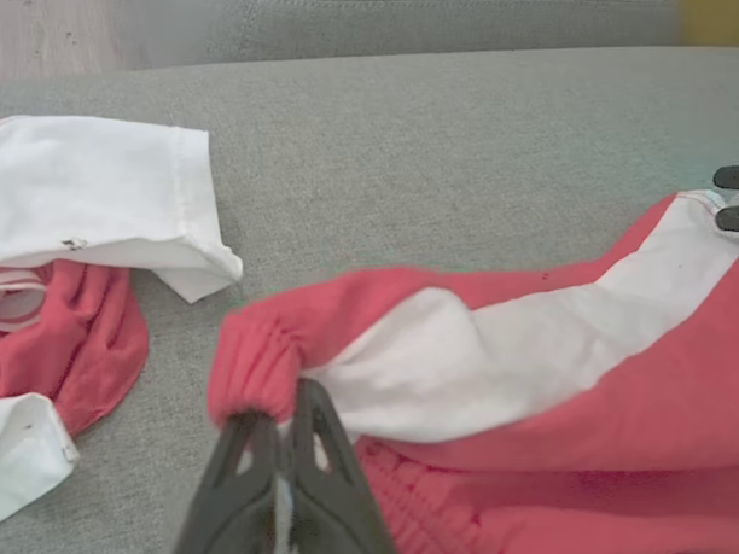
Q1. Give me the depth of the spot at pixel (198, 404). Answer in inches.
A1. Roughly 8.0 inches

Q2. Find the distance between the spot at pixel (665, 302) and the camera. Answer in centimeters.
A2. Roughly 24.4 centimeters

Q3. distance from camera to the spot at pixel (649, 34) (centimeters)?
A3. Roughly 74.1 centimeters

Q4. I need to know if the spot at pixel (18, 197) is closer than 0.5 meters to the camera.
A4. Yes

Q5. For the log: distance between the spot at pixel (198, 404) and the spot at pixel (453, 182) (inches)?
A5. Roughly 7.1 inches

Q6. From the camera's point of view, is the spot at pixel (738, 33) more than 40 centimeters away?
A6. Yes

